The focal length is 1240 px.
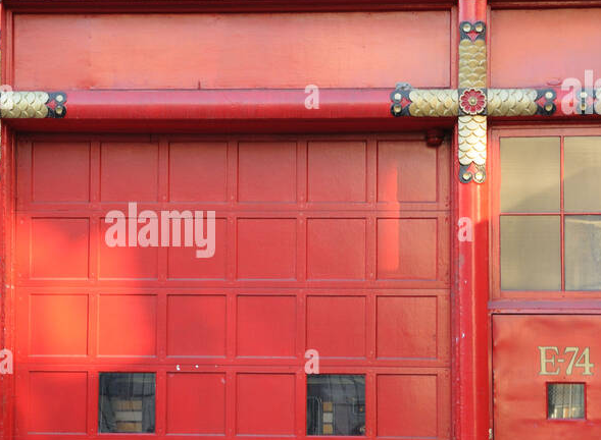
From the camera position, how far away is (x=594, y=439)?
9.62 metres

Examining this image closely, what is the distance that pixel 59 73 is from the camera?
982 centimetres

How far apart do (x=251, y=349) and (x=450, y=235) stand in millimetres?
1806

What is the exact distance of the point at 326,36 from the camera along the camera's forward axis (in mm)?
9985

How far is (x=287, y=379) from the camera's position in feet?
32.3

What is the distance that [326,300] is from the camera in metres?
9.94

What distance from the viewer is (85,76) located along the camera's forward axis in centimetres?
983

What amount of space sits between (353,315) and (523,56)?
2418 millimetres

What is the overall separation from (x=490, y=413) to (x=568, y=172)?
197cm

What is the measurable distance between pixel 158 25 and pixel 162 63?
1.02 feet

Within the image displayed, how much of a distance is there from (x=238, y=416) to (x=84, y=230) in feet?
6.37

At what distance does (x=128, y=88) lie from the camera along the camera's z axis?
982 cm

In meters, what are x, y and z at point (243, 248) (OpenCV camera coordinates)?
(-0.46, 0.23, 9.97)

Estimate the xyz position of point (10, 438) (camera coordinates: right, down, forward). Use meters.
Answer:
(-2.30, 1.74, 9.63)

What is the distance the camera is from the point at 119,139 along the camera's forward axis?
1000 centimetres

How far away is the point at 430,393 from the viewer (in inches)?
388

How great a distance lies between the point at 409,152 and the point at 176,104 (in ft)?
6.26

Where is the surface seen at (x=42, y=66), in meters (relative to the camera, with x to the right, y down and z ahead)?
(-2.07, -1.24, 9.83)
